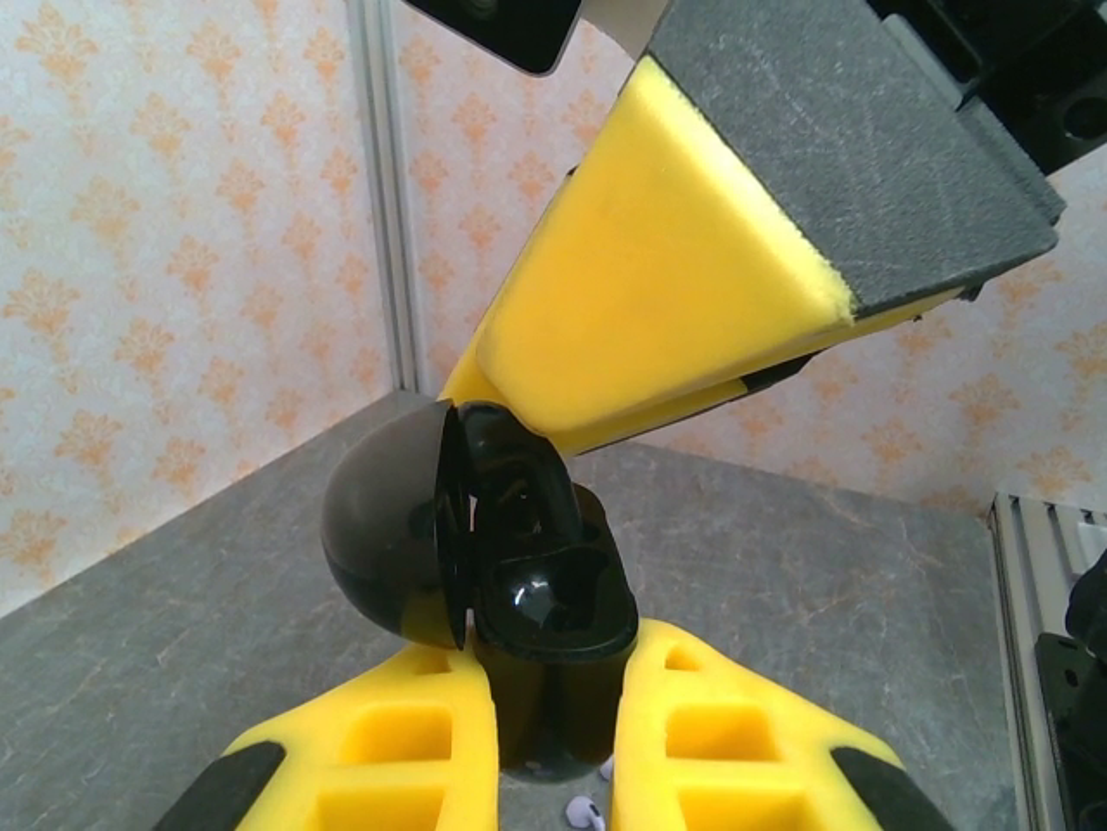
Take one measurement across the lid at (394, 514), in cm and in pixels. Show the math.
Physical span ≈ 2.5 cm
Opposite edges: (393, 422), (397, 633)
Span in pixels = √((397 − 393)² + (633 − 422)²) = 211 px
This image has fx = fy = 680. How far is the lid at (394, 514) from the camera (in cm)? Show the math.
Distance from the camera = focal length × physical span / span in pixels = 680 × 2.5 / 211 = 8.1 cm
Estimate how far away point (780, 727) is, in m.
0.066
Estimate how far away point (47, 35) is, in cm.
52.1
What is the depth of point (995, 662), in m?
0.482
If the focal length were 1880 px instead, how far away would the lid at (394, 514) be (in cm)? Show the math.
Distance from the camera = focal length × physical span / span in pixels = 1880 × 2.5 / 211 = 22.3 cm
